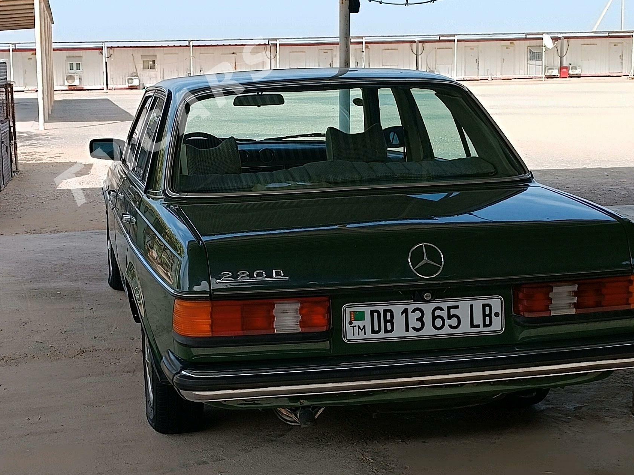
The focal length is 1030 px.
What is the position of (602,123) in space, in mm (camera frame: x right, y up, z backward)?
(6332, 2559, -23899)

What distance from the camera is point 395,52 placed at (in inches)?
2082

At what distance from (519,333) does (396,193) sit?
34.6 inches

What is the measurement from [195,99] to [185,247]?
1.26 m

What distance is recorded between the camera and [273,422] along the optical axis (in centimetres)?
446

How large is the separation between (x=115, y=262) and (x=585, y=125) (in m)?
18.1

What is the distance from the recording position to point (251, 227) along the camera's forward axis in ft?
11.7

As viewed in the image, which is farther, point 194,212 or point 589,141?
point 589,141

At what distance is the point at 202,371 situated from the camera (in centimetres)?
339

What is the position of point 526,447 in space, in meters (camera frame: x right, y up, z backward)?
(0.82, -0.83, -4.20)

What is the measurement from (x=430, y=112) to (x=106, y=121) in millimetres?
25051

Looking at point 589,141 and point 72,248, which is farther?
point 589,141

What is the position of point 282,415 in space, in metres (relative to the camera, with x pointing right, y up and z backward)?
(-0.13, -0.66, -3.85)

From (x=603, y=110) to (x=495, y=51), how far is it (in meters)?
28.4

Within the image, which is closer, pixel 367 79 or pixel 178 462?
pixel 178 462

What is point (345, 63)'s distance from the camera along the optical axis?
1017 cm

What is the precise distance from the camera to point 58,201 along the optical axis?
40.3 ft

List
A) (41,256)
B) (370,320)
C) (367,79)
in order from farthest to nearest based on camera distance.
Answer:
(41,256), (367,79), (370,320)

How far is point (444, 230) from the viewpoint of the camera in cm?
355

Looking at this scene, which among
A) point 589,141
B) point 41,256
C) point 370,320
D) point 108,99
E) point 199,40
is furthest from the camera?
point 199,40

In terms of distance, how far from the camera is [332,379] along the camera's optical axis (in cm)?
338

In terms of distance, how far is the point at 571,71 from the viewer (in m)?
57.0

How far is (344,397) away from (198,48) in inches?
1974
